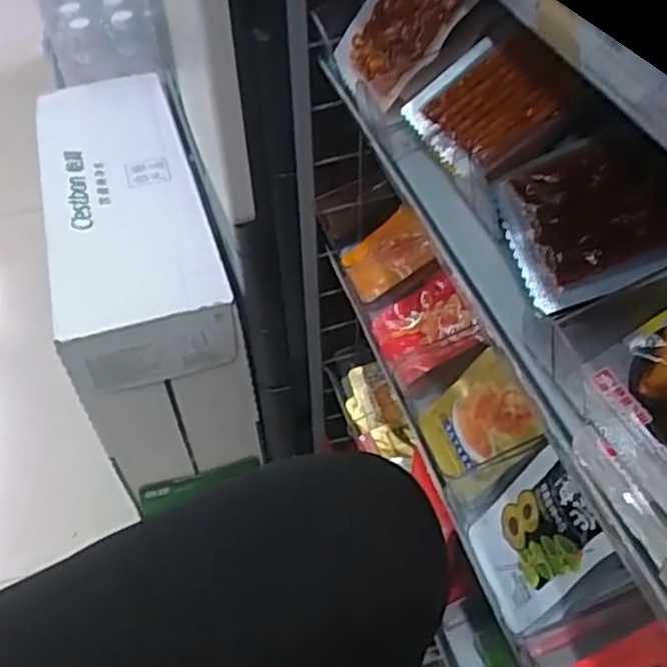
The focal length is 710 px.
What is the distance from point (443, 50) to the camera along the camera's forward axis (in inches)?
17.20

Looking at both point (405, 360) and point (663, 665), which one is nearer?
point (663, 665)

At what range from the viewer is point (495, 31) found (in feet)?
1.420

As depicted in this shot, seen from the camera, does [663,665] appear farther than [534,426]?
No

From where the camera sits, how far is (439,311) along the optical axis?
1.754 feet

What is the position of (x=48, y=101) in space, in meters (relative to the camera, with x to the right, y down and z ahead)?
(-0.404, -0.328, 1.012)

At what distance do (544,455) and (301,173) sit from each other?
0.312m

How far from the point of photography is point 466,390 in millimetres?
482

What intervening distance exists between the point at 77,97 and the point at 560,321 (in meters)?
0.901

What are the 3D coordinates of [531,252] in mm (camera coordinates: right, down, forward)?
(95, -39, 343)

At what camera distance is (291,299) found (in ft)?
2.367

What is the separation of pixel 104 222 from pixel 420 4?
52.2cm

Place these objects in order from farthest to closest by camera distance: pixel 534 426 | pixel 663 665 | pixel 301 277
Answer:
pixel 301 277 > pixel 534 426 > pixel 663 665

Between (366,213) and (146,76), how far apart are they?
0.565m

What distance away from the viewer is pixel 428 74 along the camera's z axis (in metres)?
0.437

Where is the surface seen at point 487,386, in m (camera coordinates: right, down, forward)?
(0.101, 0.034, 0.468)

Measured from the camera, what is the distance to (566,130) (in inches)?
14.69

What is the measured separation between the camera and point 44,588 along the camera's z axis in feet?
1.093

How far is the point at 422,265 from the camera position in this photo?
0.589m

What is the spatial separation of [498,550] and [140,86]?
855 millimetres

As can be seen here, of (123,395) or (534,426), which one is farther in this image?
(123,395)

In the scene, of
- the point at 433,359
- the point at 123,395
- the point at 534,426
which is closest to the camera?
the point at 534,426

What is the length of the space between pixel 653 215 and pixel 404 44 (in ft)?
0.673
